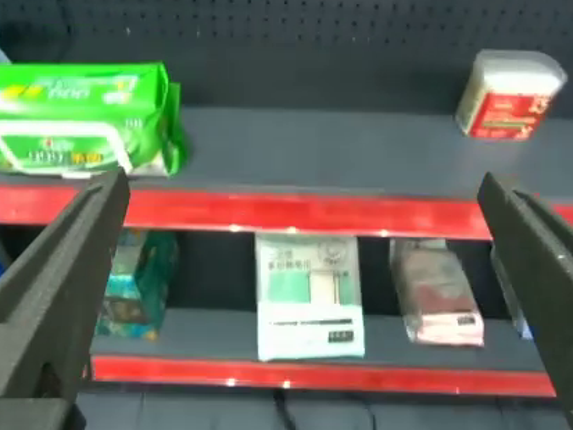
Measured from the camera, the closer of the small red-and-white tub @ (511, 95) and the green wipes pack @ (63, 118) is the green wipes pack.
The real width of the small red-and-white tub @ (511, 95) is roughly 9 cm.
